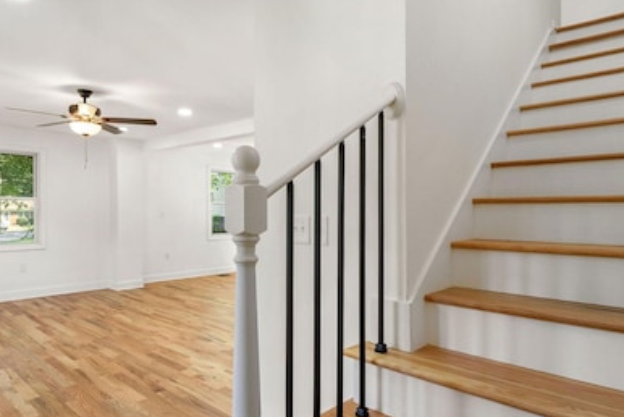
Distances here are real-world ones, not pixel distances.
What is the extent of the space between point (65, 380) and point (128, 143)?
472 cm

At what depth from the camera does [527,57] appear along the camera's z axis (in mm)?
2851

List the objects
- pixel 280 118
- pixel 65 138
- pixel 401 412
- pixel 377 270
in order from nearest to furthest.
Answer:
pixel 401 412
pixel 377 270
pixel 280 118
pixel 65 138

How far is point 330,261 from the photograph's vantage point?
1860mm

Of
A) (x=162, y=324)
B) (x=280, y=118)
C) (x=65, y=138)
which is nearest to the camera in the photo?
(x=280, y=118)

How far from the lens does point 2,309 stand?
216 inches

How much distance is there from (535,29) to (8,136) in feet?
21.4

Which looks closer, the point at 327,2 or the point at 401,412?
the point at 401,412

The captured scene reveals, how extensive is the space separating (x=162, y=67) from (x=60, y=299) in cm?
423

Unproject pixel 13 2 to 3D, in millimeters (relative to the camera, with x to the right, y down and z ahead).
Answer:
(-1678, -1154, 2427)

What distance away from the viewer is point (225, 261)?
884cm

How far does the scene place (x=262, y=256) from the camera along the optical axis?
2.10 meters

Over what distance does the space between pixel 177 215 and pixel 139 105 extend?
337 cm

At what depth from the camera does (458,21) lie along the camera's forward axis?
6.70ft

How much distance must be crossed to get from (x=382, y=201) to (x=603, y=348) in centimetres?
79

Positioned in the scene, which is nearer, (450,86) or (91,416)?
(450,86)

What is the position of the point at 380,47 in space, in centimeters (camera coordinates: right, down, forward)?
(26, -62, 175)

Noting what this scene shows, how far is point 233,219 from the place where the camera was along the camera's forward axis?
110 centimetres

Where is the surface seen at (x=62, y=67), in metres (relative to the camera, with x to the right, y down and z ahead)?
(-2.06, -1.16, 3.55)

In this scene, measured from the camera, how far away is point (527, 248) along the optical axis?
5.42 feet

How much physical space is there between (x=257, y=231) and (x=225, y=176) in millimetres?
8012

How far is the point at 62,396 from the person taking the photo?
2.94 metres
